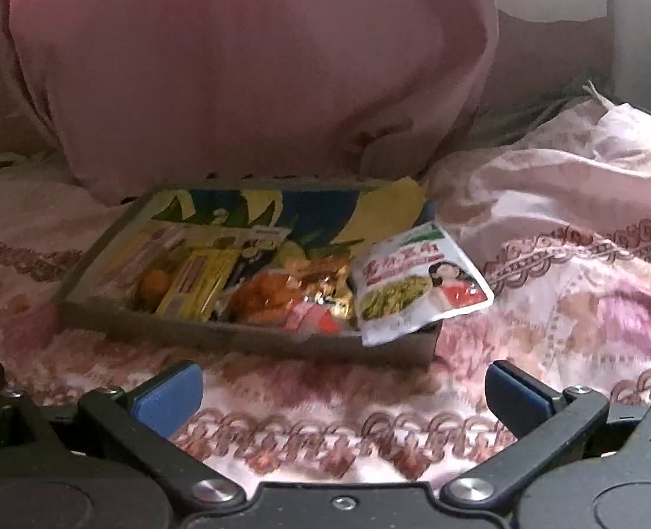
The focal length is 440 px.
(1) If I drew a straight line from the surface at (438, 2) to the surface at (447, 330), how long would it be in meters? Round it.
Solution: 0.45
(2) Check the photo: how much farther is the surface at (438, 2) than the surface at (600, 300) in meters? Round it.
Solution: 0.20
(3) If you stretched a string from the surface at (145, 112) straight to the surface at (99, 9), how long would it be in meters? Round it.
Solution: 0.22
(4) Which is nearest the camera out of the surface at (442, 64) and the surface at (145, 112)?
Solution: surface at (442, 64)
